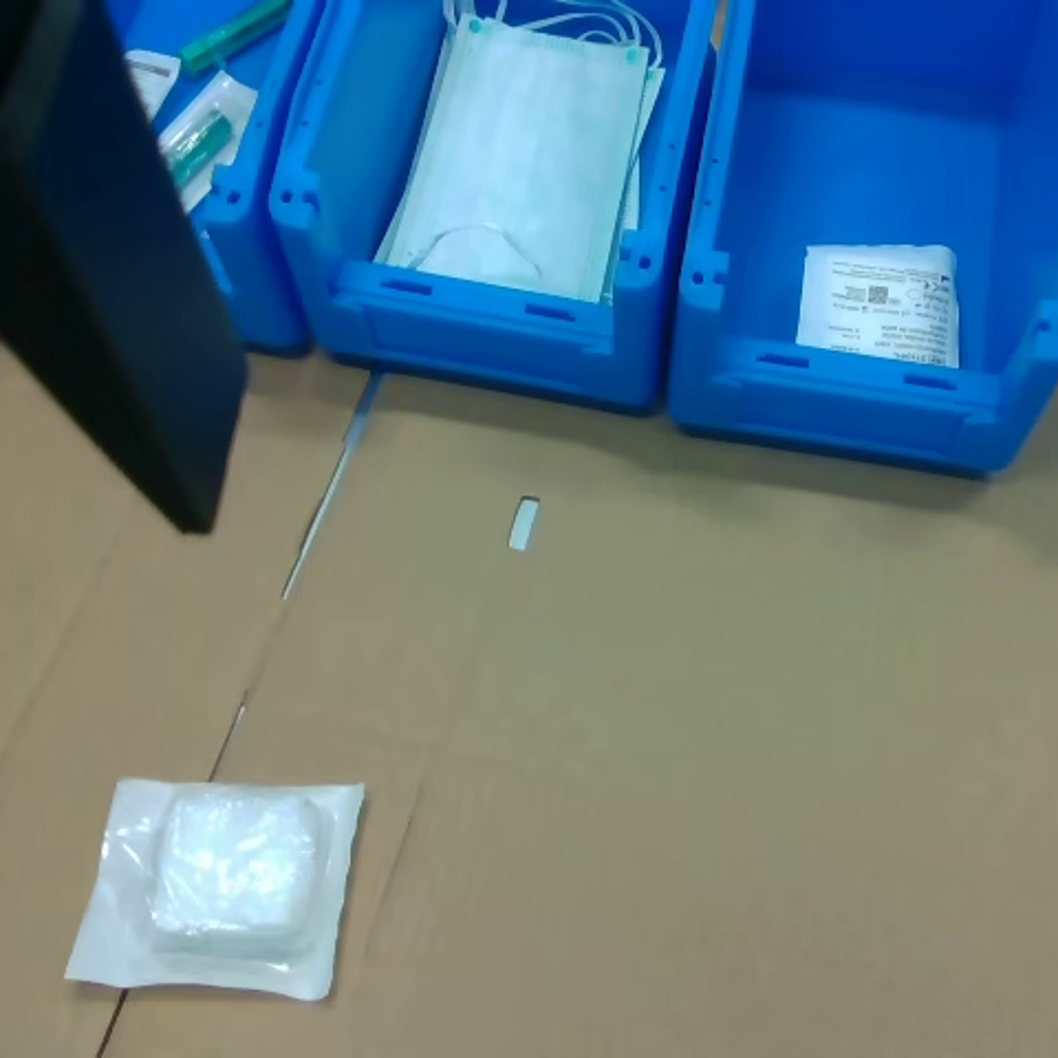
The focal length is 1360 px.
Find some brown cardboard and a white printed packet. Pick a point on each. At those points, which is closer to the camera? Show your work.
Brown cardboard: at (810, 754), depth ≈ 51.5 cm
White printed packet: at (221, 880), depth ≈ 44.5 cm
Depths: 44.5 < 51.5
Closer: white printed packet
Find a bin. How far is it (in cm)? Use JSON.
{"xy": [935, 122], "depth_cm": 68.4}
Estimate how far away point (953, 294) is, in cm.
60.9
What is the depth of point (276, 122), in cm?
53.2
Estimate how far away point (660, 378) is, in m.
0.587
